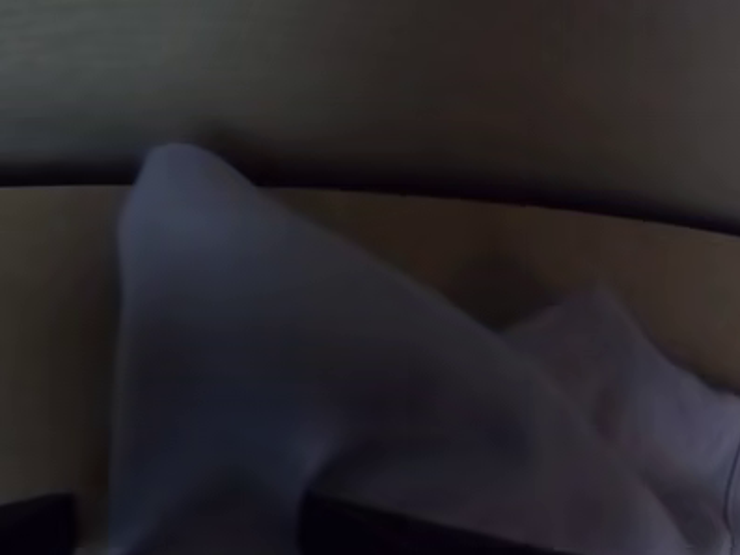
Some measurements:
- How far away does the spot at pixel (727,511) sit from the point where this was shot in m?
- 0.154 meters
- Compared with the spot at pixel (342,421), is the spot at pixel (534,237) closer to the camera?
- no
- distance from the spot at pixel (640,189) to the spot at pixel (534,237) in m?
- 0.071 meters
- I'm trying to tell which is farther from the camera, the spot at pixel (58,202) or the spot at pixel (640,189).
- the spot at pixel (640,189)
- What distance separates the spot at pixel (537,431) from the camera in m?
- 0.123 meters
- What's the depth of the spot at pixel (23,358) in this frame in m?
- 0.110 meters
